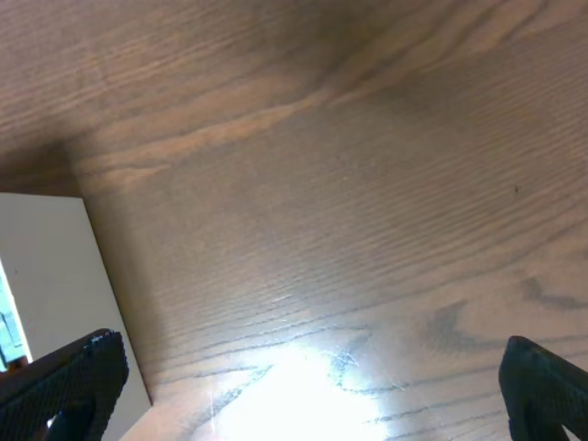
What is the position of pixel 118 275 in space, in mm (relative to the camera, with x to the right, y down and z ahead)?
(-147, 46, 337)

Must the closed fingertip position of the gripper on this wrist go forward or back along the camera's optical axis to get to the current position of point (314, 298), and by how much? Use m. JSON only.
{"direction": "forward", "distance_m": 0.225}

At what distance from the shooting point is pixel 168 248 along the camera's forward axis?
33.3cm

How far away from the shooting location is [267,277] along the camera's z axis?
12.74 inches

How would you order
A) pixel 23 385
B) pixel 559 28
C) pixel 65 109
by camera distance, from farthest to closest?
pixel 65 109 > pixel 559 28 > pixel 23 385

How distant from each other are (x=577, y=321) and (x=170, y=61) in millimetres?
386

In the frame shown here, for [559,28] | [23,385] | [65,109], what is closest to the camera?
[23,385]

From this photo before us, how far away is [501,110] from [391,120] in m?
0.086

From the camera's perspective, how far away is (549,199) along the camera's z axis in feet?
0.983

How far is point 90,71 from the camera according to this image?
0.340m

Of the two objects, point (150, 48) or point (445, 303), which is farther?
point (150, 48)

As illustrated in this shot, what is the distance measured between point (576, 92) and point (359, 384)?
0.284m

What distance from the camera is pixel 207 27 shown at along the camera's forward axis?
329mm

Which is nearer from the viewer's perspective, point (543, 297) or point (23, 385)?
point (23, 385)

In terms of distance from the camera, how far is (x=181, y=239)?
1.087 feet

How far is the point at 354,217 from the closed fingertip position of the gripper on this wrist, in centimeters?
22.9

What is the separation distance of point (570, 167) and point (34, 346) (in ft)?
1.276

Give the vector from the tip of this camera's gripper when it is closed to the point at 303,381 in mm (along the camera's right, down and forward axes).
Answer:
(5, 96, 226)

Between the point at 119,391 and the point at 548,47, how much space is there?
1.182ft

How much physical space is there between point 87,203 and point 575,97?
0.402 metres

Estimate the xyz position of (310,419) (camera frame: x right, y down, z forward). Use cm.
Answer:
(1.4, 16.1, 32.1)

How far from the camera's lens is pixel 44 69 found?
34.4 cm

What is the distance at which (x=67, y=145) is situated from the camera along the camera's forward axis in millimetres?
342

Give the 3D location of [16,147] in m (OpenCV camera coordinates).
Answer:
(-0.239, -0.063, 0.347)

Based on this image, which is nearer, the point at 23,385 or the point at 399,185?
the point at 23,385

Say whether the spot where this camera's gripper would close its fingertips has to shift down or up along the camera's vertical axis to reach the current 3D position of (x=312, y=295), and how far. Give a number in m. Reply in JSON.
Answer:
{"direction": "down", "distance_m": 0.026}

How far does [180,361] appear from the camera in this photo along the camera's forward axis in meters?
0.332
